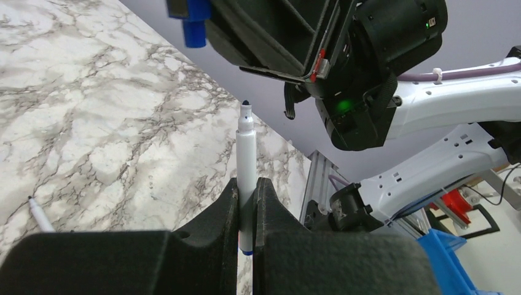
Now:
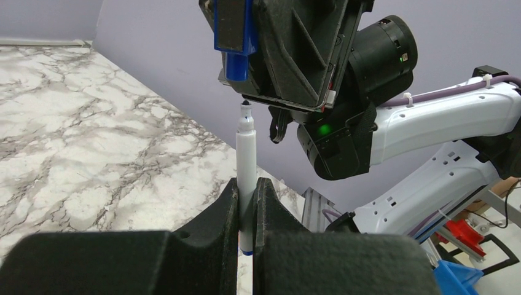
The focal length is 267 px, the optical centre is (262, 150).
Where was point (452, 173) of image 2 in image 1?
[461, 156]
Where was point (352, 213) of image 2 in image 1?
[358, 184]
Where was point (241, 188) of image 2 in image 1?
on the gripper
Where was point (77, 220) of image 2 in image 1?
[102, 174]
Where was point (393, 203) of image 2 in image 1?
[399, 179]
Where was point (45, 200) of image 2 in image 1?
[72, 153]
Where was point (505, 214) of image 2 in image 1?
[500, 192]
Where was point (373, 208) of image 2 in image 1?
[379, 182]
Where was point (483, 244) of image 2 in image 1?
[469, 213]
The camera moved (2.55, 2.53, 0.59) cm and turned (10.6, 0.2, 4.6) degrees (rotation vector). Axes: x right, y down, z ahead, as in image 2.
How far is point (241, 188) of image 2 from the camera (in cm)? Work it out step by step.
Same point in image 1: it moves with the camera, so can't triangulate
Depth by eye ≈ 12.0 cm
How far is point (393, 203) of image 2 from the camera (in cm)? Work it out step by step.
Same point in image 1: (399, 179)
Lens distortion: small
Without the rotation = (399, 179) rotated by (-10.6, -0.2, -4.6) degrees = (406, 219)
Disparity in y = 219 - 203 = 16 px
Pixels from centre = 219 - 150 = 69 px
Depth = (focal length × move down - pixels from centre × move ahead) / disparity = (267 × 2.53 - 69 × 0.59) / 16 = (675.51 - 40.71) / 16 = 634.8 / 16 = 39.7 cm
